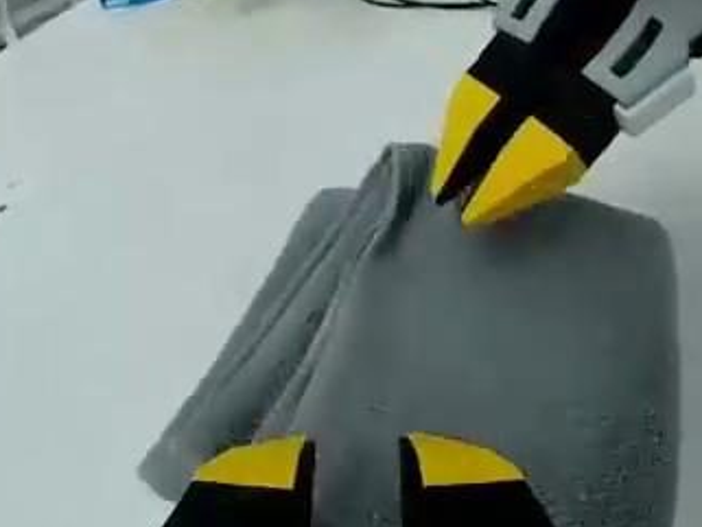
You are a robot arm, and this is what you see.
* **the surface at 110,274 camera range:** 250 mm
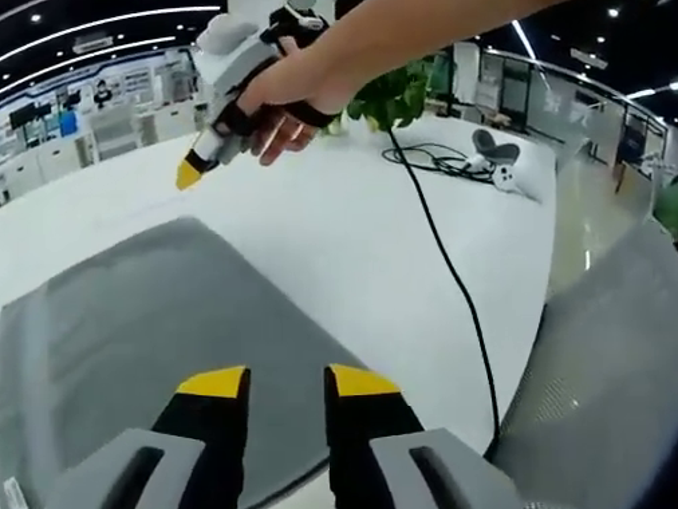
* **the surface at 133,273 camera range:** 281 mm
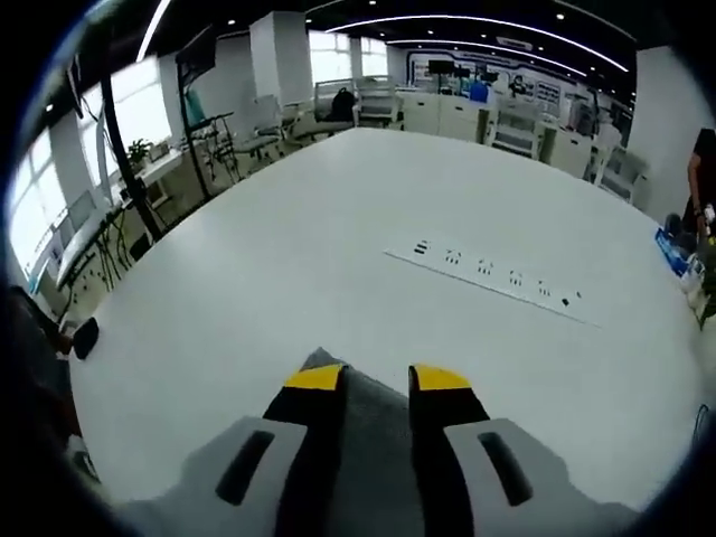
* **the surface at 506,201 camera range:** 375 mm
